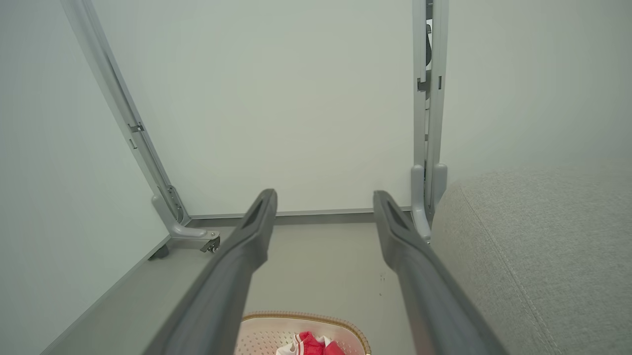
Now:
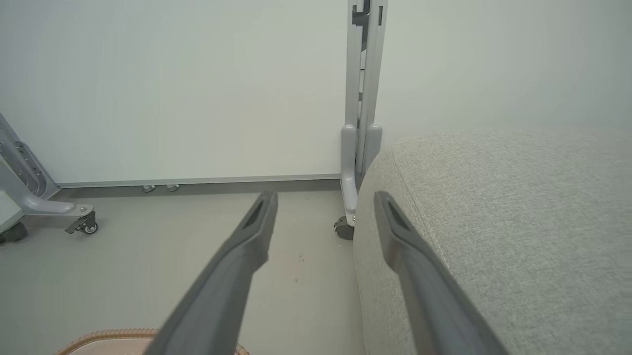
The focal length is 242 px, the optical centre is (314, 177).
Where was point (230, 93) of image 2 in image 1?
[322, 146]
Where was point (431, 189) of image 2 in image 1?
[491, 210]
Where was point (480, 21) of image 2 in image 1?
[527, 76]
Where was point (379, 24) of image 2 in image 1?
[439, 88]
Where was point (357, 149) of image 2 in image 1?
[426, 184]
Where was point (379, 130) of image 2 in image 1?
[444, 168]
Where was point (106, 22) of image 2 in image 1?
[243, 105]
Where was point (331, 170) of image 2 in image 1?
[403, 203]
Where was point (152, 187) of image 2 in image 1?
hidden
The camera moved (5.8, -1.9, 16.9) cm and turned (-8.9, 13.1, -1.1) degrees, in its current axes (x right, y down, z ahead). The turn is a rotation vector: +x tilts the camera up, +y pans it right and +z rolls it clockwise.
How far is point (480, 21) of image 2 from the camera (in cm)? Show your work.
Match in image 1: (527, 76)
Lens distortion: too large to triangulate
Depth by eye ≈ 50.3 cm
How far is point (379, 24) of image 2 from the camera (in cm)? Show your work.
Match in image 1: (439, 88)
Lens distortion: small
Without the rotation = (439, 88) rotated by (8.9, -13.1, 1.1) degrees = (383, 55)
Parallax in y = 55 - 24 = 31 px
Pixels from centre = 55 - 177 = -122 px
Depth = (focal length × move down - pixels from centre × move ahead) / parallax = (242 × (-1.9) - (-122) × 16.9) / 31 = (-459.8 - (-2061.8)) / 31 = 1602 / 31 = 51.7 cm
